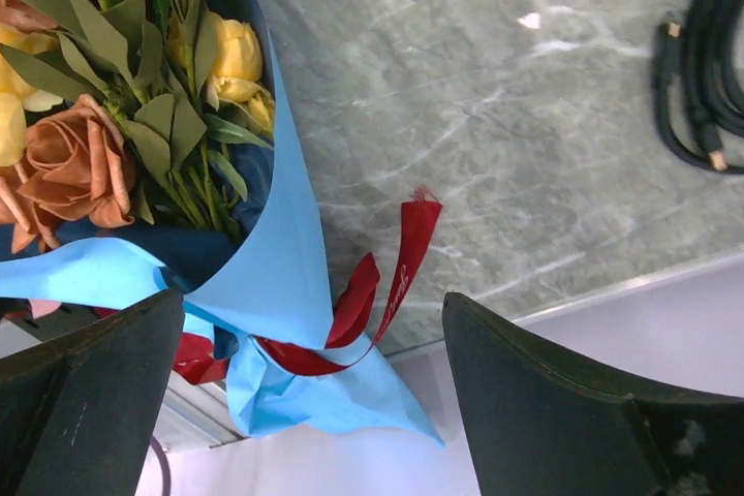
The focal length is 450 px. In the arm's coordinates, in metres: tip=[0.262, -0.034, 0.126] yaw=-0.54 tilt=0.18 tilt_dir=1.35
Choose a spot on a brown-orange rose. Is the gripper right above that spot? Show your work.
Brown-orange rose: at (79, 185)
Where the gripper would land: (329, 134)
Error right in the image ≈ -0.096 m
Error up in the image ≈ 0.015 m (measured in the arm's xy plane; from this camera angle, the point appears below the landing spot)
Image right, in the arm's axes = (cos(yaw), sin(yaw)) = (cos(-0.54), sin(-0.54)) = (0.858, -0.514)
Image up, in the arm's axes = (-sin(yaw), cos(yaw)) = (0.514, 0.858)
Move = error right · image right + error up · image up = -0.096 · (0.858, -0.514) + 0.015 · (0.514, 0.858) = (-0.075, 0.062) m
New position = tip + move = (0.262, -0.034) + (-0.075, 0.062) = (0.187, 0.028) m
Distance to move = √((-0.075)² + 0.062²) = 0.097 m
Lined up (within 0.02 m)? 0.097 ≥ 0.02, so no
